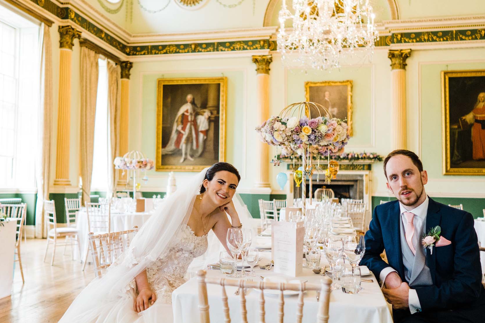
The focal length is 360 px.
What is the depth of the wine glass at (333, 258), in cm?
182.3
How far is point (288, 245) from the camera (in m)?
1.889
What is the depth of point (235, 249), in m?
1.912
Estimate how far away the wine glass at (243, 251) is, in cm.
194.4
